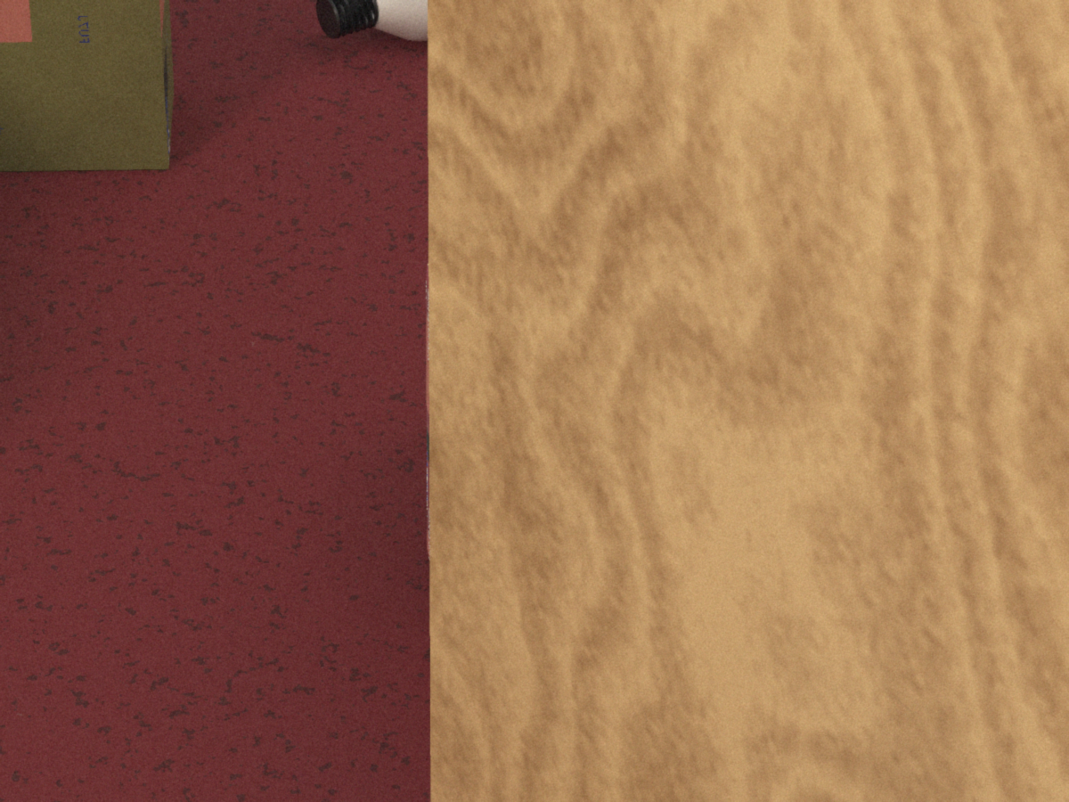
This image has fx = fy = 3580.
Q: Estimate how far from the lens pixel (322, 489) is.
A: Roughly 77.6 centimetres.
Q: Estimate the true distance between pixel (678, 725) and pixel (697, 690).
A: About 1.2 centimetres, straight-line.
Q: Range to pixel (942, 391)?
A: 46.7 centimetres, roughly.
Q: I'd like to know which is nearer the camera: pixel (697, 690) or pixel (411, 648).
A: Pixel (697, 690) sits closer.
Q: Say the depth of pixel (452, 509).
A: The camera is 60.7 centimetres from pixel (452, 509).
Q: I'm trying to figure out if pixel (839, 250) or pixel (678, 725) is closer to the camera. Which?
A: That's pixel (839, 250).
